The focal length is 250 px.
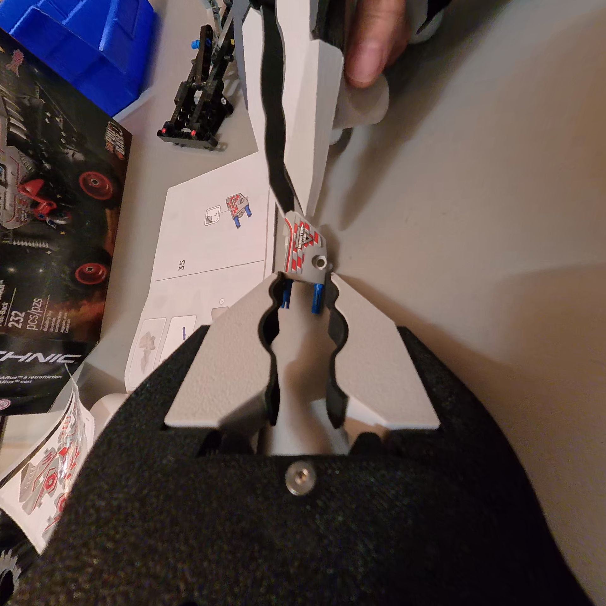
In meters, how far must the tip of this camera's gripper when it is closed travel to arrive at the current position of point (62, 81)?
0.335

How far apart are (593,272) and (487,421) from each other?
0.094 meters

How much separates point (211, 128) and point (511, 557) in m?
0.309

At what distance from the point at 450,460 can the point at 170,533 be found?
57 mm

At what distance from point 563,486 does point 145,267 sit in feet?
0.989

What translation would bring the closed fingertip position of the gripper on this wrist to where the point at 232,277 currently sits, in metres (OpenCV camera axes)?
(-0.052, -0.005, 0.035)

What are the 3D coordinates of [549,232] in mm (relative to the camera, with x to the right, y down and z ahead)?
(111, -32, 115)

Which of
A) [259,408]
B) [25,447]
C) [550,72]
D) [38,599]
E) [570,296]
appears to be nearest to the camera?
[38,599]

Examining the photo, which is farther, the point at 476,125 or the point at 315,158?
the point at 476,125

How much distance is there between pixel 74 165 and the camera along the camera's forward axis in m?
0.250

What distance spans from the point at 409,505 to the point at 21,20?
0.474 m

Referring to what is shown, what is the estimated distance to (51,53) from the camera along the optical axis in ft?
0.919

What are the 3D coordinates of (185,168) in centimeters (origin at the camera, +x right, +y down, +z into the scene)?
(-11.6, -13.3, 25.1)

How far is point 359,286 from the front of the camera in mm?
147

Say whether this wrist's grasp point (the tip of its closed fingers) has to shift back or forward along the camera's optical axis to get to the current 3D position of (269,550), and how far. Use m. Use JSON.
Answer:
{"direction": "back", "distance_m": 0.112}

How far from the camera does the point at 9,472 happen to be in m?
0.211

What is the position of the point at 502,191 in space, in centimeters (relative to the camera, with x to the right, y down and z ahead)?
(10.0, -5.6, 12.7)

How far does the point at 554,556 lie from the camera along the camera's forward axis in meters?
0.043

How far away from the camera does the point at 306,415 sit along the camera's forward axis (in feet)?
0.462

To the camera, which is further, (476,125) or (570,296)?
(476,125)

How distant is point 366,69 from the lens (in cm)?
11.3

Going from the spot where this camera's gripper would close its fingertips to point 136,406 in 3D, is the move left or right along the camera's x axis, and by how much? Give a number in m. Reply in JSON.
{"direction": "left", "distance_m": 0.044}

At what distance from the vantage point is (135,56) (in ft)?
1.084

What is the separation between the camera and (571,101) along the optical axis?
0.123 m

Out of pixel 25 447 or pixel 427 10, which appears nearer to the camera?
pixel 427 10

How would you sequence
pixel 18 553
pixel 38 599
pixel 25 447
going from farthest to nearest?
1. pixel 25 447
2. pixel 18 553
3. pixel 38 599
